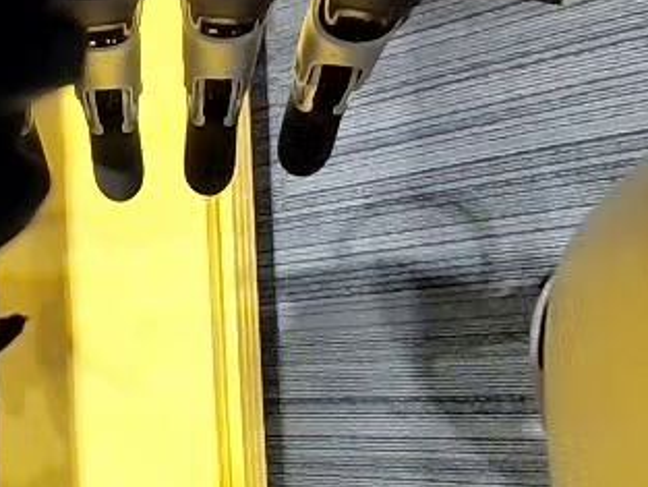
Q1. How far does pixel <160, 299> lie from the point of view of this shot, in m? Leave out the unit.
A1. 0.434

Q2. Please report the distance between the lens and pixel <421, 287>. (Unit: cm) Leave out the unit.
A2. 57.9

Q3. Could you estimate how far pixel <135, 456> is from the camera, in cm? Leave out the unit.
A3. 43.1

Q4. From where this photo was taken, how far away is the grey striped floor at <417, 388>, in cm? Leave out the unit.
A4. 57.9

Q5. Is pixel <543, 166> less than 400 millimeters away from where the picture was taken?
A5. No

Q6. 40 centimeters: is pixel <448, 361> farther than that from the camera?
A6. Yes

